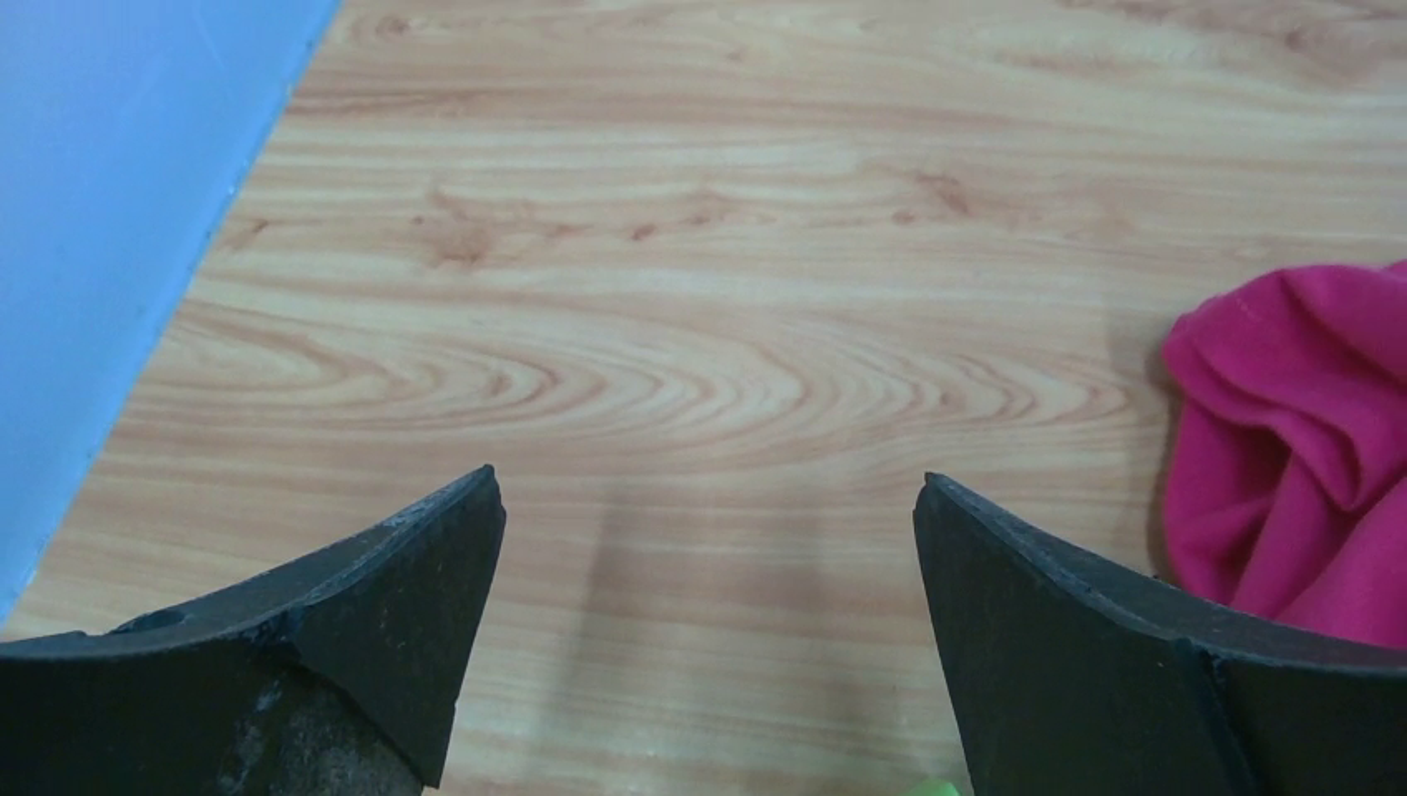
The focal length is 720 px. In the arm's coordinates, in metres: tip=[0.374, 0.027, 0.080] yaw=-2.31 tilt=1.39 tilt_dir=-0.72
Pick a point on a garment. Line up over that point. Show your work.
Garment: at (1286, 352)
Going straight down, the gripper lands at: (738, 576)
Gap right in the picture ≈ 0.141 m
Gap up in the picture ≈ 0.041 m
Picture right, in the arm's axes = (cos(yaw), sin(yaw)) = (cos(-2.31), sin(-2.31)) = (-0.674, -0.739)
Picture up, in the arm's axes = (-sin(yaw), cos(yaw)) = (0.739, -0.674)
Move = gap right × picture right + gap up × picture up = 0.141 × (-0.674, -0.739) + 0.041 × (0.739, -0.674) = (-0.065, -0.132) m
Target = tip + move = (0.374, 0.027) + (-0.065, -0.132) = (0.309, -0.105) m
Distance to move = √((-0.065)² + (-0.132)²) = 0.147 m
Lined up to begin with (within 0.02 m)? 0.147 ≥ 0.02, so no
